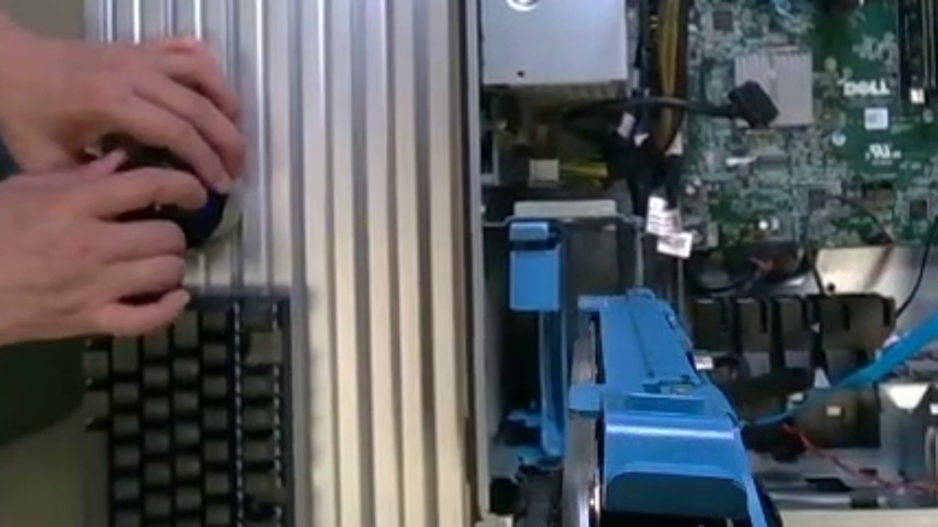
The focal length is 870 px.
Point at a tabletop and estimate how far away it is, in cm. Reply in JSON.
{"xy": [332, 75], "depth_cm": 55.3}
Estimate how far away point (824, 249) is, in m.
0.523
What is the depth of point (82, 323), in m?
0.451
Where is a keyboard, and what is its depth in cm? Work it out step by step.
Location: (187, 471)
Endpoints: (107, 488), (287, 486)
Size in the image = sqrt((287 - 107)^2 + (488 - 486)^2) = 180 px
True size ≈ 10.8 cm
Distance = focal length * true size / size in the image = 870 * 10.8 / 180 = 52.2 cm
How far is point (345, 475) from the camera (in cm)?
54.8
